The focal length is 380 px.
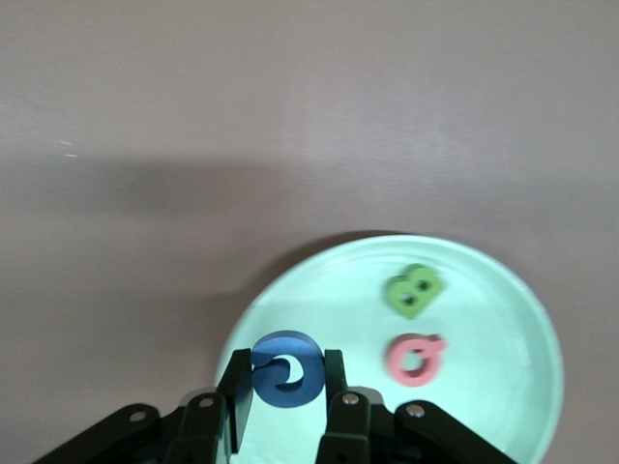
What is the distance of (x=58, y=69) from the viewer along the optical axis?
19.5 cm

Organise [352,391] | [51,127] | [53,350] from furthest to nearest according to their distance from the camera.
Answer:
[53,350] > [51,127] > [352,391]

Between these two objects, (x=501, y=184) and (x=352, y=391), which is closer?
(x=352, y=391)

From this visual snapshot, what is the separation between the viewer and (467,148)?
0.700 feet

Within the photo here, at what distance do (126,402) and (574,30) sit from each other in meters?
0.339

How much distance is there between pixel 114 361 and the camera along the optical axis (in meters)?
0.223

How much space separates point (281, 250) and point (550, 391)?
17.5cm

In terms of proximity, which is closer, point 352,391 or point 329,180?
point 352,391

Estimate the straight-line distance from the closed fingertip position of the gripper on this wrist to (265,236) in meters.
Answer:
0.079

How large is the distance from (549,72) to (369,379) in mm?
206

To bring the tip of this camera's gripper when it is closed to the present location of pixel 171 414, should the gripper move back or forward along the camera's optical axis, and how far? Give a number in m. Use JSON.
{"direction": "back", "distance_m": 0.046}

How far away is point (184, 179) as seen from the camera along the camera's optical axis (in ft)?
0.683

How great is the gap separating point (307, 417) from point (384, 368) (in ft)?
0.186

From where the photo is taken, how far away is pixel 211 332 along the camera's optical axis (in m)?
0.223

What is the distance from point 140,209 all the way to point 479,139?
19.6cm

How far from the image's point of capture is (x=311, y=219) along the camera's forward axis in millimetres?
215

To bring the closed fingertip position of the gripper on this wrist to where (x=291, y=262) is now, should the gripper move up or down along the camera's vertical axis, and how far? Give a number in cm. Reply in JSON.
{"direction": "up", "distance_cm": 4.3}

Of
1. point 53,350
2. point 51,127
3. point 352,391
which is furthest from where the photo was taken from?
point 53,350

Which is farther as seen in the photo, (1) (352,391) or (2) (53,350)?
(2) (53,350)

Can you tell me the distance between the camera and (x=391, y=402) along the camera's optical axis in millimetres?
233

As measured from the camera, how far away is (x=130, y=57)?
19.6 cm

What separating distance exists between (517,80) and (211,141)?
0.574 feet

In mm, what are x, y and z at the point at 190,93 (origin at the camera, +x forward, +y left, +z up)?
(201, 66, 76)

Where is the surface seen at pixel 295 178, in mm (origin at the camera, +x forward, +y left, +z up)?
(211, 9, 31)

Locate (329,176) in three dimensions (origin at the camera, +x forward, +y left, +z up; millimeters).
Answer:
(212, -10, 32)

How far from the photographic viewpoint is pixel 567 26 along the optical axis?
0.673ft

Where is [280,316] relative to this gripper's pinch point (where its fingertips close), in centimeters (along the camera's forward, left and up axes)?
(5.0, 0.7, 1.2)
